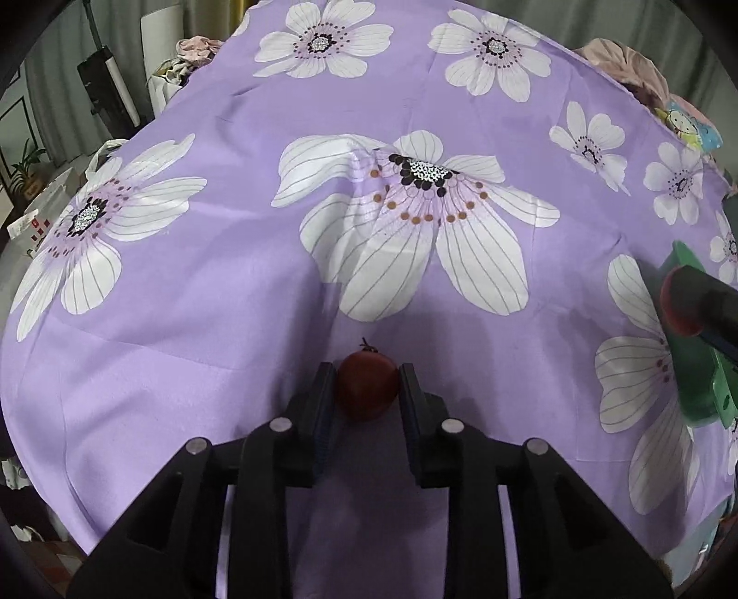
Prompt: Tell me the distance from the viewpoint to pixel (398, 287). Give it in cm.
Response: around 16.1 cm

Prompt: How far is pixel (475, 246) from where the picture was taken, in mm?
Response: around 186 mm

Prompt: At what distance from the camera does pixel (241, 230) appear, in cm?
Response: around 16.4 cm

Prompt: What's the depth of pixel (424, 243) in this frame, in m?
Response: around 0.178 m

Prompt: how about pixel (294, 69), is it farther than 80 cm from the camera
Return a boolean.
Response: false

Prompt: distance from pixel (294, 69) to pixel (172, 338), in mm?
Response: around 486 mm

